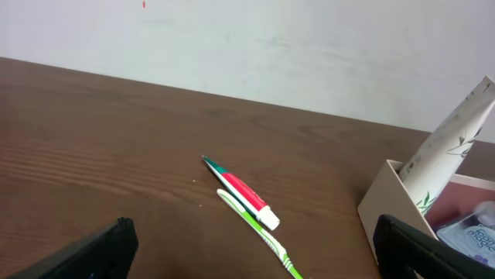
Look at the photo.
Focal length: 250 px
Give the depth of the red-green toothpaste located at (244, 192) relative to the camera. 32.2 centimeters.
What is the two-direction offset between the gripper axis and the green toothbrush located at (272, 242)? 2.6 centimeters right / 15.4 centimeters down.
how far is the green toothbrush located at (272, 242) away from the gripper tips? 20.4 centimeters.
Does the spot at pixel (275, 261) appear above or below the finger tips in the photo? Below.
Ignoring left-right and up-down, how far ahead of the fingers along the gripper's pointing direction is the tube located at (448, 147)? 15.4 centimeters.
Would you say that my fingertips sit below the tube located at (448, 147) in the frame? Yes.
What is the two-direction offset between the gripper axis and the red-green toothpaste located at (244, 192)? 0.7 centimeters left / 13.0 centimeters down.
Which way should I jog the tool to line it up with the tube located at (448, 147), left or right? Right.
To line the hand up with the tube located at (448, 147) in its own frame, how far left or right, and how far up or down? 20.3 centimeters right / 4.6 centimeters down.
